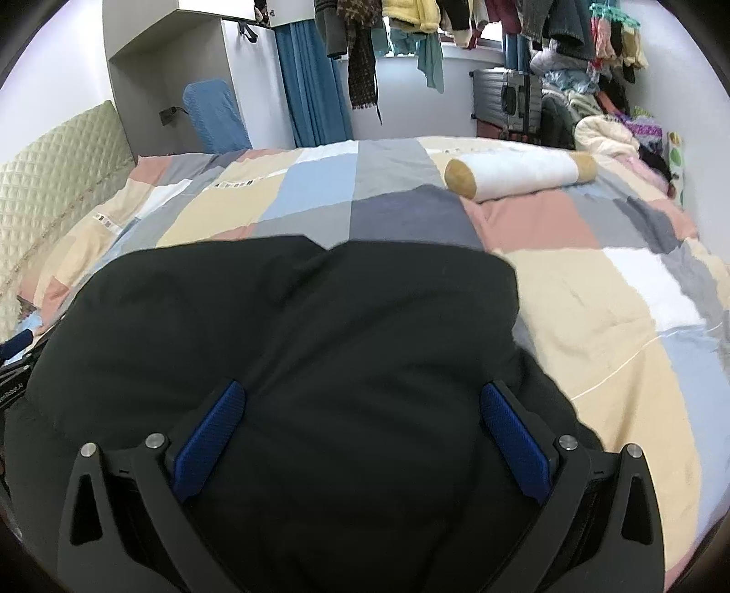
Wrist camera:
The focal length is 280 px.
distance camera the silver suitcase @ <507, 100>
116.0 centimetres
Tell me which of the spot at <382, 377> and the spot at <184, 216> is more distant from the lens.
the spot at <184, 216>
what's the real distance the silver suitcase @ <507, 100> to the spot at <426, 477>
183.4 centimetres
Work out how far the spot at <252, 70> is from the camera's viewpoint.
108.1 centimetres
